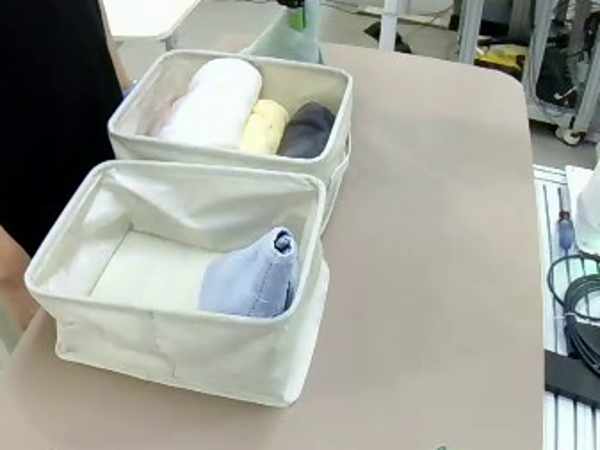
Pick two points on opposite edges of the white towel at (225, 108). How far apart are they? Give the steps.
Real span: about 8.5 cm
Opposite edges: (188, 93), (247, 118)
Span in the image = sqrt((247 - 188)^2 + (118 - 93)^2) = 64 px
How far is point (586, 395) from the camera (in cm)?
79.5
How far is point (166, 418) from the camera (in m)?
0.659
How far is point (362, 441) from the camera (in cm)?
63.2
